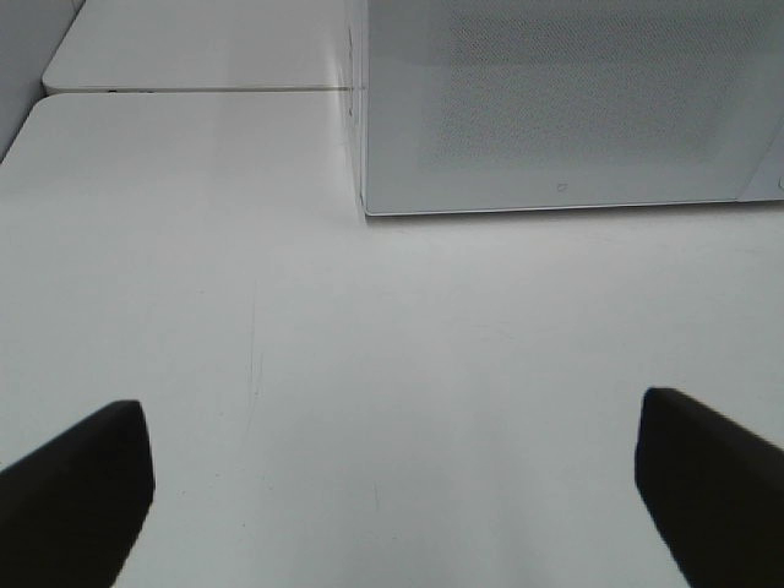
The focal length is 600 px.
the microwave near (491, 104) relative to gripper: right 8.6 centimetres; up 2.3 centimetres; forward 38.9 centimetres
